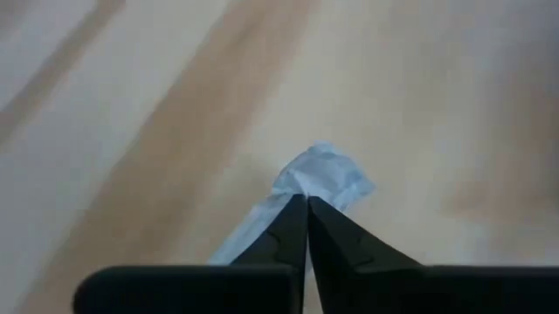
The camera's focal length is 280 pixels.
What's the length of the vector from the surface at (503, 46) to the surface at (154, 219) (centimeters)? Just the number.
24.9
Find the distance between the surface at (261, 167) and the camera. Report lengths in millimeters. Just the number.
137
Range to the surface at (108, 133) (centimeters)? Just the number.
11.8
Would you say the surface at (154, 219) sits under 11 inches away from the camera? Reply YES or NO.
YES
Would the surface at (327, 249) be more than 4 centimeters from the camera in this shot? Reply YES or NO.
YES
